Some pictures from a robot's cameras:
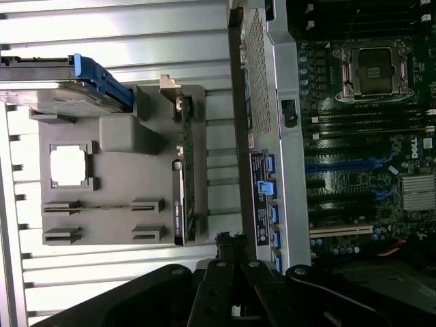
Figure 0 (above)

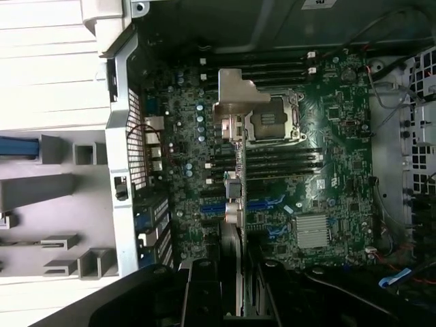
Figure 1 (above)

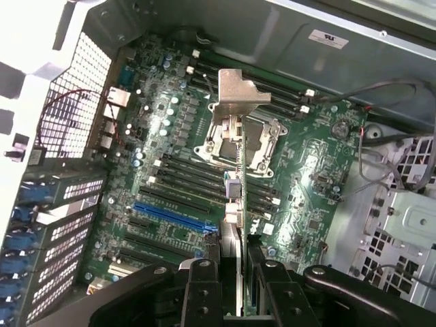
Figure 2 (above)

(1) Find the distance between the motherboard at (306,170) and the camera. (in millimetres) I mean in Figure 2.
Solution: 334 millimeters
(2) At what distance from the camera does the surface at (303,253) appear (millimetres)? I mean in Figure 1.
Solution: 372 millimeters
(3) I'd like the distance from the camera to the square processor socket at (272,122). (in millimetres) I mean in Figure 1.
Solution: 361 millimeters
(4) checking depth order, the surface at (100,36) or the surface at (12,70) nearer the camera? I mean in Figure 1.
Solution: The surface at (100,36)
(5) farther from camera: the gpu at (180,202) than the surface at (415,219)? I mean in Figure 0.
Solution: No
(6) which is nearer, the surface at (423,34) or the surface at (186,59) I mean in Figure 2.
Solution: The surface at (423,34)
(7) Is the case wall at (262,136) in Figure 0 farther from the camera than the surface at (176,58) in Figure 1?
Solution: No
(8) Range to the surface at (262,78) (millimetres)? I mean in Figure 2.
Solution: 324 millimeters
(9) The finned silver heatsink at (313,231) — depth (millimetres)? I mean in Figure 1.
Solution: 365 millimeters
